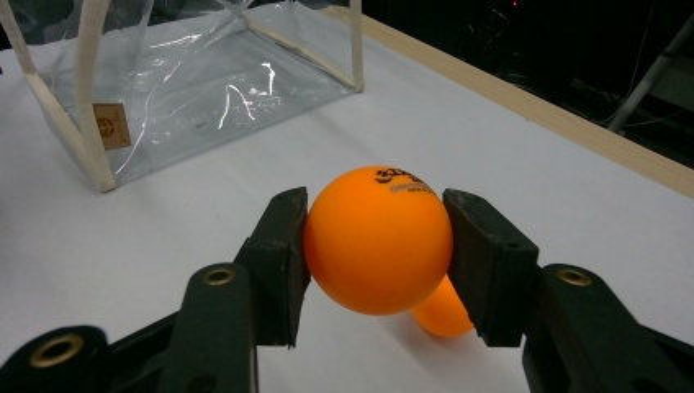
sensor-to-surface at column 609, row 349 distance: 51 millimetres
camera range to the surface at column 441, row 333: 177 millimetres
sensor-to-surface at column 187, row 234 distance: 226 millimetres
range to the surface at column 234, row 326: 56 millimetres
